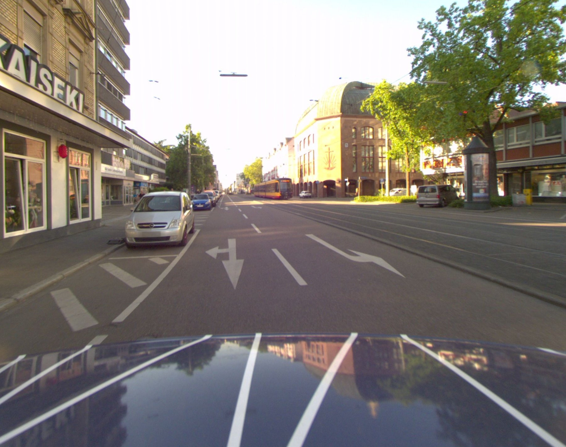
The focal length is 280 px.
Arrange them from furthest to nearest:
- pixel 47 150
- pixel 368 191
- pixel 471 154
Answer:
pixel 368 191, pixel 471 154, pixel 47 150

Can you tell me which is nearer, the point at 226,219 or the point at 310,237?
the point at 310,237

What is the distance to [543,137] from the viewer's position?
25.6 meters

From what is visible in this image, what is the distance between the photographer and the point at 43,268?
6063 millimetres

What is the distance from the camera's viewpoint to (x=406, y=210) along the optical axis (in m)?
22.9

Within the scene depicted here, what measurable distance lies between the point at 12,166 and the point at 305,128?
62141 mm

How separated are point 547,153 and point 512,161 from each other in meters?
3.13

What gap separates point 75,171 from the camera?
9913 mm

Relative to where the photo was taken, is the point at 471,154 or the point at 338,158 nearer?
the point at 471,154

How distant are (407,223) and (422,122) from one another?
25.3 m

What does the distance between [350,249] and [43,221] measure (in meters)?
9.27

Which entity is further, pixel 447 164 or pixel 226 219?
pixel 447 164

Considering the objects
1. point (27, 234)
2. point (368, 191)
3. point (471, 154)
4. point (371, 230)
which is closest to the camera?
point (27, 234)

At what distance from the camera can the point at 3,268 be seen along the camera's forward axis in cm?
594

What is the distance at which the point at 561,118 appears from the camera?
24.2 m

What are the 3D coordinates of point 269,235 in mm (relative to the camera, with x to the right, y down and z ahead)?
(-537, 401, 10482)

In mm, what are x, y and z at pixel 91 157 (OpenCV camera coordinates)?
(-8142, -2776, 11130)

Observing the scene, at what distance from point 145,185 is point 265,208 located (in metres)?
19.4

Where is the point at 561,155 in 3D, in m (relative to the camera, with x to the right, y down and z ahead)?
(22.41, -5.66, 24.50)

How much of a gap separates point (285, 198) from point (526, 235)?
3391 cm

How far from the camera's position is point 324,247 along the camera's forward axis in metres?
8.30

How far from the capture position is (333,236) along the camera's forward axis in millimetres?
10118

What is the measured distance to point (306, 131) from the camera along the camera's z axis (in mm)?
65694
